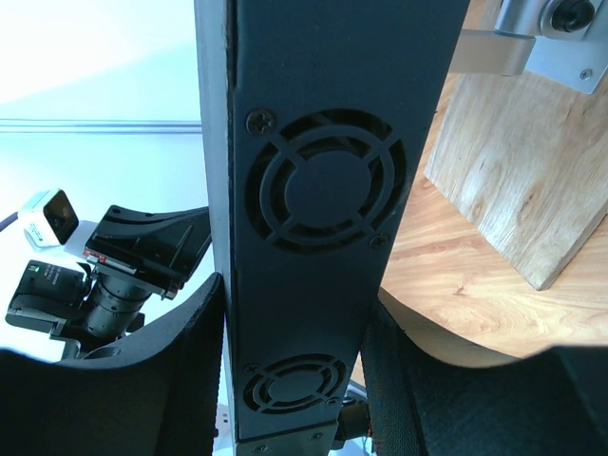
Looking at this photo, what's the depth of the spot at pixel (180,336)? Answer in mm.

81

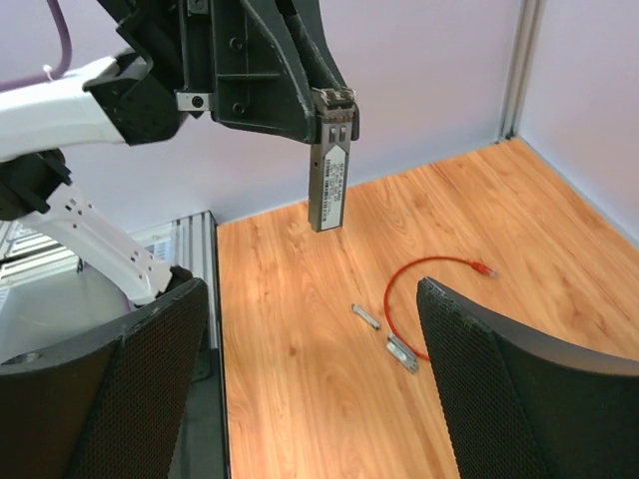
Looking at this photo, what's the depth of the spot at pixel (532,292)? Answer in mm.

613

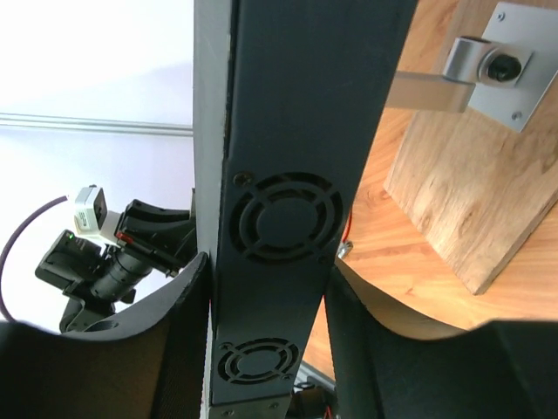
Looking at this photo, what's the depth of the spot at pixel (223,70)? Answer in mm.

81

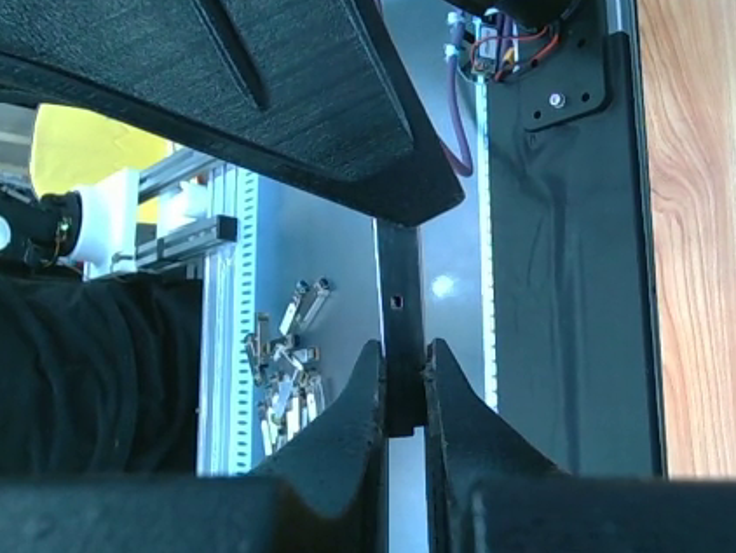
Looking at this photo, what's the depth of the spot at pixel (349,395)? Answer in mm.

109

